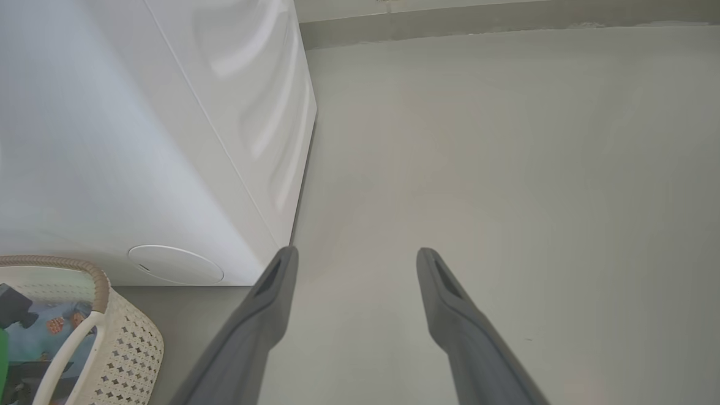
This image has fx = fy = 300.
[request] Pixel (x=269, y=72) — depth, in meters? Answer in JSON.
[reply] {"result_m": 0.420}
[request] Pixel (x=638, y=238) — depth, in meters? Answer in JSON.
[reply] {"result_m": 0.446}
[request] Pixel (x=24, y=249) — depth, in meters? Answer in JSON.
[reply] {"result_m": 0.348}
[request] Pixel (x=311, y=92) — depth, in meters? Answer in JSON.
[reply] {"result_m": 0.672}
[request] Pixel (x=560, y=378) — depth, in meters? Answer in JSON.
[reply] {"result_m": 0.334}
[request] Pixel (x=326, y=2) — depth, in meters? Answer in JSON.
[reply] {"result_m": 0.954}
